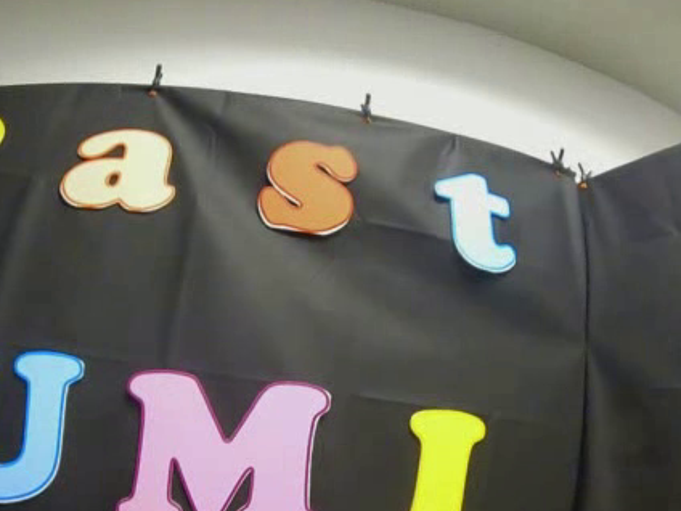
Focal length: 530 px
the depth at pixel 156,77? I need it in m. Pixel 156,77 sits about 1.25 m away.
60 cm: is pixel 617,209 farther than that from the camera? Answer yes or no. Yes.
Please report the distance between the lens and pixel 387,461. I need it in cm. Somewhere near 88 cm.
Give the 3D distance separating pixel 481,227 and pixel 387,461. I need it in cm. Best guess: 65 cm.
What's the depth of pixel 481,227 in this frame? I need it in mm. About 1200 mm.
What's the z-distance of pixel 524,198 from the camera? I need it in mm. 1298 mm, roughly.
